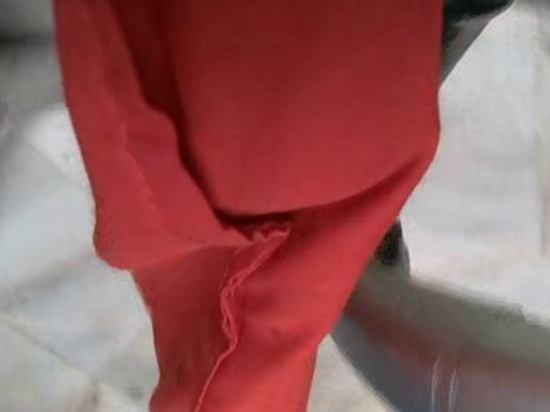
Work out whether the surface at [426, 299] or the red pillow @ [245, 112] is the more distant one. surface at [426, 299]
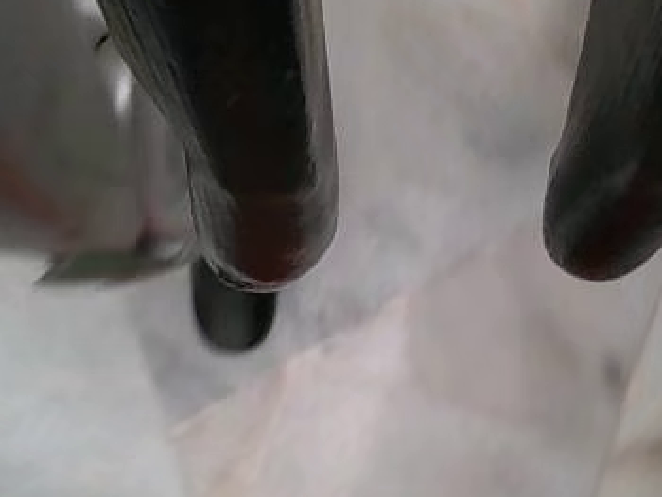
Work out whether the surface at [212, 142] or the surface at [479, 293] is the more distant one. surface at [479, 293]
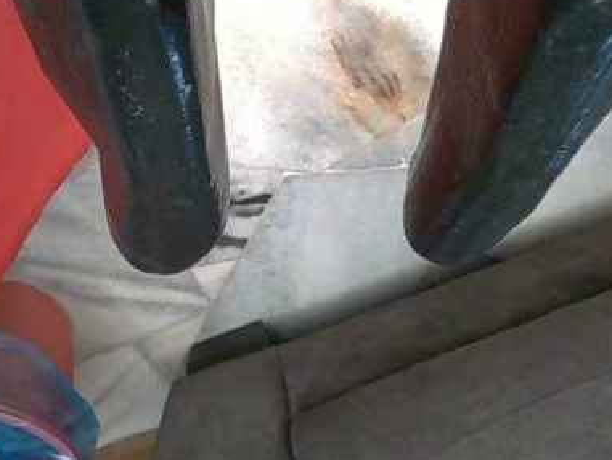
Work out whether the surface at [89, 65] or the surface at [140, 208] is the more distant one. surface at [140, 208]
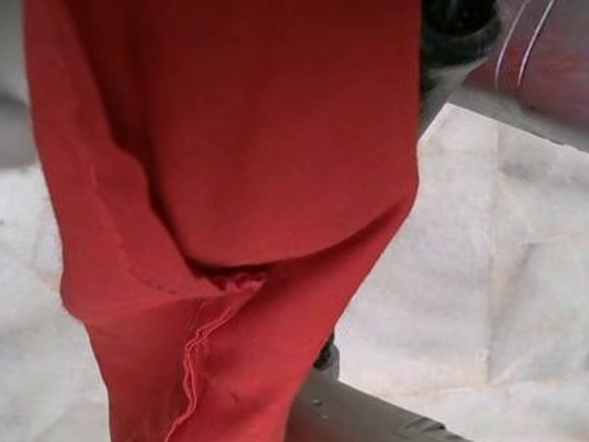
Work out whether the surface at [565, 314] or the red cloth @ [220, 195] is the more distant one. surface at [565, 314]
